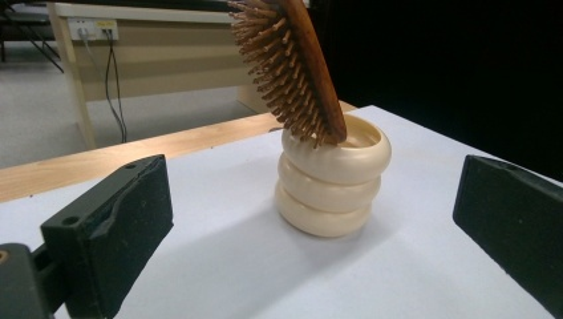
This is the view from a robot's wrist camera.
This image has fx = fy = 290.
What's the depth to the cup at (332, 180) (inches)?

Somewhere near 9.6 in.

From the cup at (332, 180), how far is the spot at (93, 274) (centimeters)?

Roughly 20.3 cm.

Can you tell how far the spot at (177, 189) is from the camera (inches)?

The camera is 12.6 in from the spot at (177, 189).

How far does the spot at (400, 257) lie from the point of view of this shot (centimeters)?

Around 27.6 cm.

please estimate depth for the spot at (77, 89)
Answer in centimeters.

The spot at (77, 89) sits about 126.1 cm away.

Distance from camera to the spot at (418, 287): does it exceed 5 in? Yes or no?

Yes

